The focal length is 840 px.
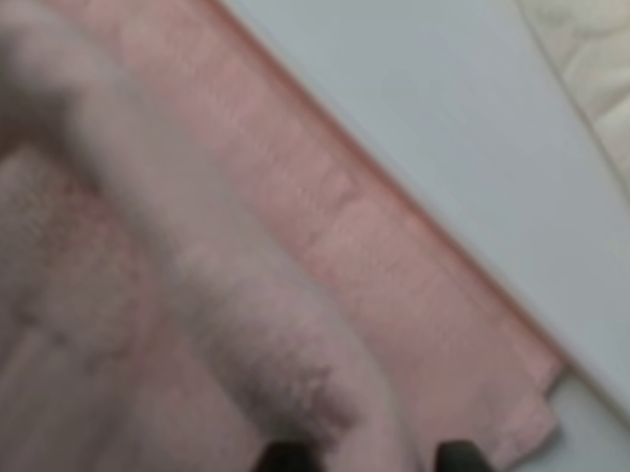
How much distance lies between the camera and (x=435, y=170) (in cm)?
22.5

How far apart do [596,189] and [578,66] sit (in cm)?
3.5

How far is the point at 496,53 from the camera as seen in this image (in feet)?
0.77

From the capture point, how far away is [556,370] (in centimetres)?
21.7

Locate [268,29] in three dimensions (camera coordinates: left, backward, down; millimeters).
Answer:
(12, -224, -54)

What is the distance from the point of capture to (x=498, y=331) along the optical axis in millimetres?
216

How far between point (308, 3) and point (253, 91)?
0.096ft

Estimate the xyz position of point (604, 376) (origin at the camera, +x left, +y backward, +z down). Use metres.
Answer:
(-0.077, -0.221, 0.037)

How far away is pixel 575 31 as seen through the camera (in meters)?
0.24

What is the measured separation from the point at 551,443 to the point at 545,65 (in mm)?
103

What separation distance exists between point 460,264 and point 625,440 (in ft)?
0.21

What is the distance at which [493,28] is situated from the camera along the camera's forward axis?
0.772 feet

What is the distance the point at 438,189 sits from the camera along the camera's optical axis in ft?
0.73

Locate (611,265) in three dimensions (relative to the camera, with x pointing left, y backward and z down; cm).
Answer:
(-8.0, -22.7, 0.8)

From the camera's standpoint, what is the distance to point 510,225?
22.5 centimetres

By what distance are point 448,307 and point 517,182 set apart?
0.134 ft

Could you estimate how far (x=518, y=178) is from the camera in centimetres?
22.8

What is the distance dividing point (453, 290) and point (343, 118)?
5.4cm
